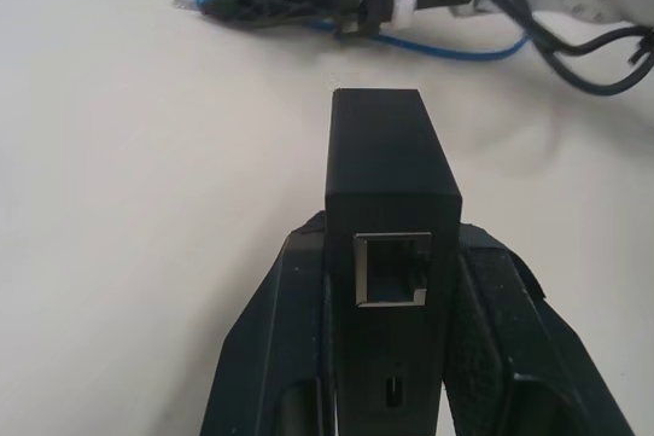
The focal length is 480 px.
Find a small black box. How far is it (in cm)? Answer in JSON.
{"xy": [392, 191], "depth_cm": 7.0}
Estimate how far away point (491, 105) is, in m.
0.28
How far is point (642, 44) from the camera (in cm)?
25.5
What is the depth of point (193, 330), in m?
0.14
